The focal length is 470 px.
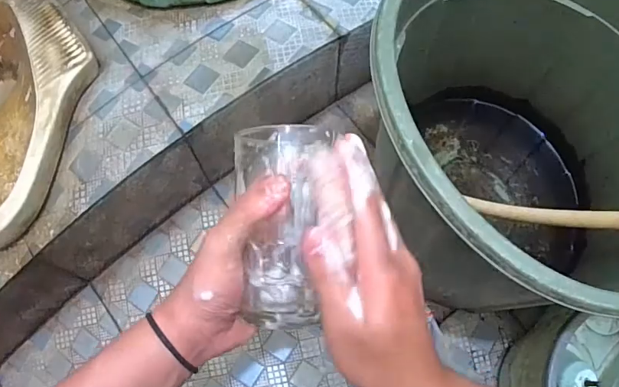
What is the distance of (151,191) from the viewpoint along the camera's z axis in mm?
634

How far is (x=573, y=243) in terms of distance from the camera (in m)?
0.63

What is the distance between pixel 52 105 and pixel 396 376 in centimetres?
53.8

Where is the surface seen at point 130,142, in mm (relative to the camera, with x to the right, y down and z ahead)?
(-231, -73, 580)

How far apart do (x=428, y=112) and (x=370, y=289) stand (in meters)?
0.54

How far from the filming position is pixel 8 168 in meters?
0.62

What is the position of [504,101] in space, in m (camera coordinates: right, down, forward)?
(0.313, -0.161, 0.717)

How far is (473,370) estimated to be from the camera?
2.106 ft

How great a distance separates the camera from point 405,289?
0.909 feet

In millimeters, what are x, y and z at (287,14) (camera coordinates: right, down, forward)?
(-35, -261, 647)

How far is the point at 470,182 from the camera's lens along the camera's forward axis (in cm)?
72.1

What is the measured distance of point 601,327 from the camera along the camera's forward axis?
2.114ft

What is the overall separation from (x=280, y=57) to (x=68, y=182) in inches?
12.74

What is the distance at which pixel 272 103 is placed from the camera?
0.66 m

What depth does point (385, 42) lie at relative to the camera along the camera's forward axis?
35.5 centimetres
